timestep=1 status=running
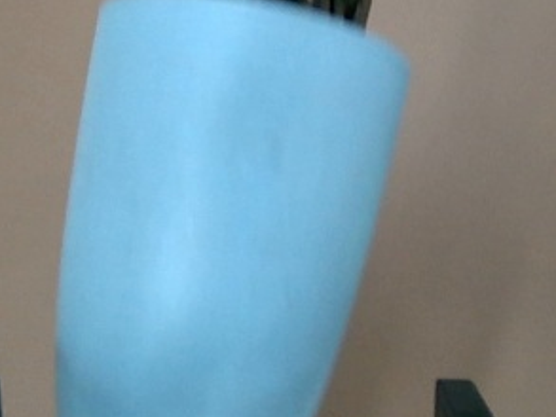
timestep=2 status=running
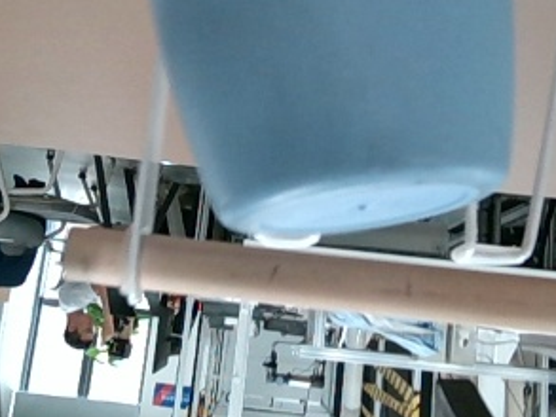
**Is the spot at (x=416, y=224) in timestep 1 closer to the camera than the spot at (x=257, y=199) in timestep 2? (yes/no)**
No

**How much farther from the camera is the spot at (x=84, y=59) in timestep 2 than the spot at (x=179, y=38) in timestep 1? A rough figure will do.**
14 inches

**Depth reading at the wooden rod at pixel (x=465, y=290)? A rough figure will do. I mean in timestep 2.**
7 inches

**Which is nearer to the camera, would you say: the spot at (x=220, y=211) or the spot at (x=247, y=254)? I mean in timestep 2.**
The spot at (x=220, y=211)

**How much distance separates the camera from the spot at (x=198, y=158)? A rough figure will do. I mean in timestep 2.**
5 inches

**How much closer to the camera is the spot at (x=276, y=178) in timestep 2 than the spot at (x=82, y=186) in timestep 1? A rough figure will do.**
4 inches

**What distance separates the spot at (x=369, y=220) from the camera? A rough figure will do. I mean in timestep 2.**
5 inches

